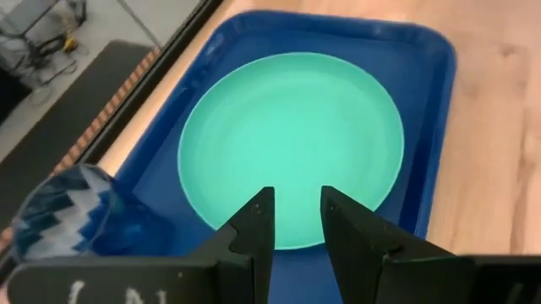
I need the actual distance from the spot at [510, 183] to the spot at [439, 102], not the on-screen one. 4.3 inches
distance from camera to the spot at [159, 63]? 17.4 inches
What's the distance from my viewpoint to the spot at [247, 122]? 14.4 inches
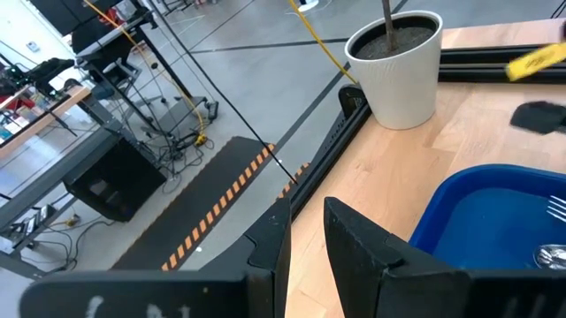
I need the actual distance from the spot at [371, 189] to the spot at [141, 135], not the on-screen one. 118.8 inches
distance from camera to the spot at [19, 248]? 81.6 inches
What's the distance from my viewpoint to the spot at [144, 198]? 87.6 inches
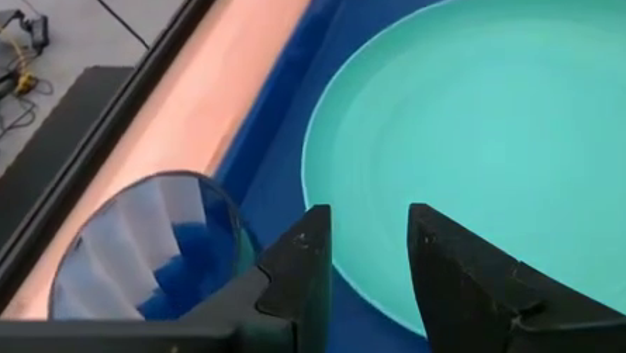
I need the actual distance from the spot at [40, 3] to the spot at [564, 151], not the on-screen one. 131.1 inches
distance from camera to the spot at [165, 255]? 9.5 inches
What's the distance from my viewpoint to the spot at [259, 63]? 16.4 inches
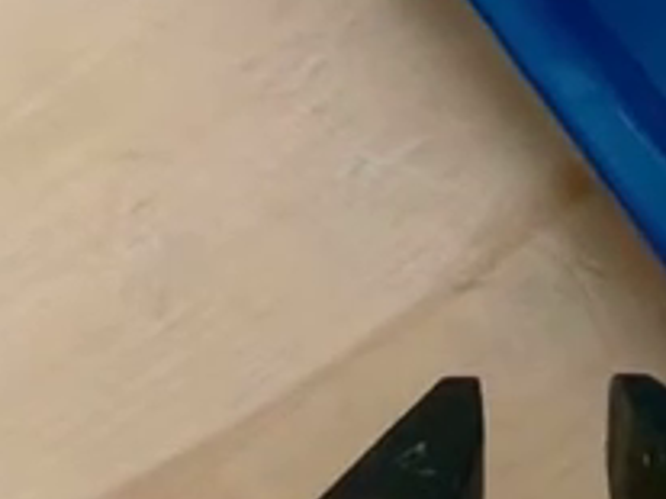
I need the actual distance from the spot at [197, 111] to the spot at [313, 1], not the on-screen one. 1.0 inches
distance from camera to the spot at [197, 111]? 6.8 inches
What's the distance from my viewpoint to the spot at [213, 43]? 6.9 inches
